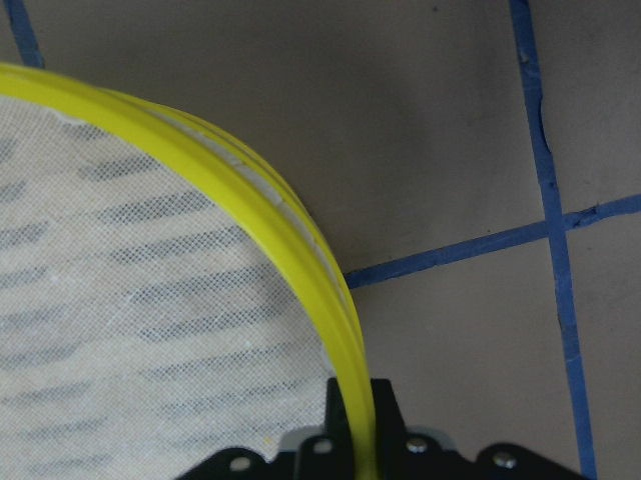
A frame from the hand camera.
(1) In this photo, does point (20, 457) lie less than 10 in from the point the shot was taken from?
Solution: Yes.
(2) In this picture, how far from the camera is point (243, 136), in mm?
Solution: 242 mm.
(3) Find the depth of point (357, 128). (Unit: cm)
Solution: 24.5 cm.
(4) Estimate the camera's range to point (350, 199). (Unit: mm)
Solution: 252 mm.
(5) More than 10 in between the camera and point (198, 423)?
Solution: No.
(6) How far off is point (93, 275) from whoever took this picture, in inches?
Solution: 6.0 in.
